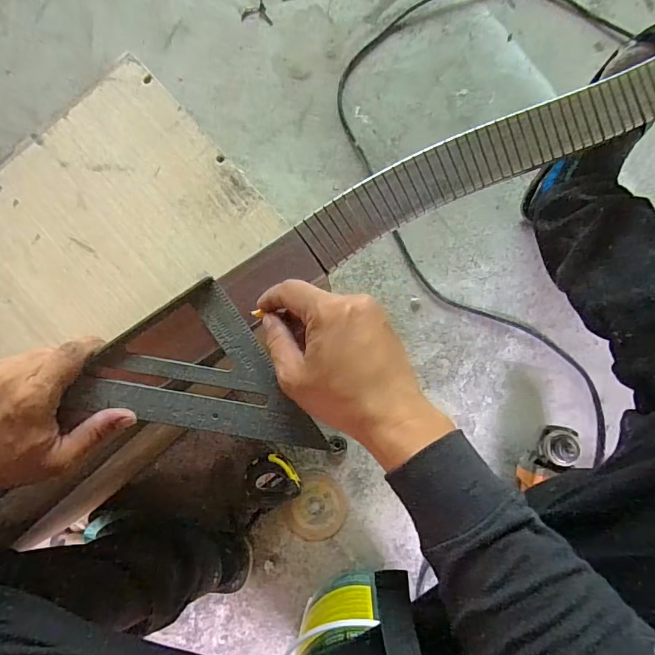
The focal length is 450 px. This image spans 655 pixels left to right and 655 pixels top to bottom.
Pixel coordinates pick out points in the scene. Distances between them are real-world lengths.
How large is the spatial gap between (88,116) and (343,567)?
0.64 meters

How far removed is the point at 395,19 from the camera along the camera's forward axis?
69.1cm

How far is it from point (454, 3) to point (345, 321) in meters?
0.65

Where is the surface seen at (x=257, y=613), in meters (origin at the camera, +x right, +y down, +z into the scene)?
(-0.100, 0.407, 0.638)

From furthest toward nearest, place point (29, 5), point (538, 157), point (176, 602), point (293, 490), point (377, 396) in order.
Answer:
1. point (29, 5)
2. point (293, 490)
3. point (176, 602)
4. point (538, 157)
5. point (377, 396)

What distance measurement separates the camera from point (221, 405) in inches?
15.00

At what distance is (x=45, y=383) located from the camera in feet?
1.10

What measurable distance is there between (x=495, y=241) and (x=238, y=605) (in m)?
0.64

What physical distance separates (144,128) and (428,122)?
423 mm

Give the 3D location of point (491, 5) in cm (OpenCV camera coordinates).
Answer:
(25.1, -49.2, 68.5)

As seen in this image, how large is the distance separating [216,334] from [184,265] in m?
0.10

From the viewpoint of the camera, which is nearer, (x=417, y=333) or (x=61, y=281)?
(x=61, y=281)

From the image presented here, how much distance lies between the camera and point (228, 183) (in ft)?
1.45

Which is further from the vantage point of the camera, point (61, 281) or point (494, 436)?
point (494, 436)

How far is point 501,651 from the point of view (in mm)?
231

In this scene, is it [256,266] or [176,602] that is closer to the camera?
[256,266]

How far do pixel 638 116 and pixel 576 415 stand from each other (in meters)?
0.40

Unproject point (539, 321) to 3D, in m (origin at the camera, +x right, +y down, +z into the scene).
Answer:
(0.307, -0.009, 0.648)

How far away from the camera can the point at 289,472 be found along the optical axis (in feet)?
2.04

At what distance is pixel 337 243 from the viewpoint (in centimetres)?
38.6

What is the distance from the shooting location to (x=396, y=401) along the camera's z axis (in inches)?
11.14

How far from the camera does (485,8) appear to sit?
685 millimetres

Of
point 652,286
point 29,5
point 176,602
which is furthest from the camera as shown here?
point 29,5
